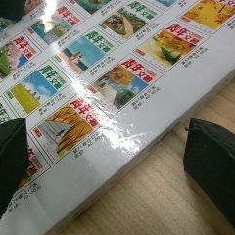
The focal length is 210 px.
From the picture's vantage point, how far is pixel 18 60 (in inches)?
5.17

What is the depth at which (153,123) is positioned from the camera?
0.102 meters

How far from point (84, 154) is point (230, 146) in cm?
5.8

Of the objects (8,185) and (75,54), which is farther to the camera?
(75,54)

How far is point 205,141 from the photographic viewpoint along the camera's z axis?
0.260 ft

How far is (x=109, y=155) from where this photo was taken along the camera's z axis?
3.85 inches

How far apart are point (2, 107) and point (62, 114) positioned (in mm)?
35

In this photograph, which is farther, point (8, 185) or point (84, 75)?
point (84, 75)

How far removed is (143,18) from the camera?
13.7 cm

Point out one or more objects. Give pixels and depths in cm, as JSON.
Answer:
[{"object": "cover", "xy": [78, 73], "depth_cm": 12.1}]

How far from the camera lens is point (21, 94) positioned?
11.9cm

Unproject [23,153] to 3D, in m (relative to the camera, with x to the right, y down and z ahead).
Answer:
(-0.037, 0.014, 0.079)

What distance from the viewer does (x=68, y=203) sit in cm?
9.0

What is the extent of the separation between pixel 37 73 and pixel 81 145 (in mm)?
57

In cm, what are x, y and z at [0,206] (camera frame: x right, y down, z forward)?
(-3.6, 2.8, 6.2)

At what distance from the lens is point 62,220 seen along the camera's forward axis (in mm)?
90

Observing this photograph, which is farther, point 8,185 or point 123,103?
point 123,103

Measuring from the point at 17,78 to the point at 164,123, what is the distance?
9.0 centimetres
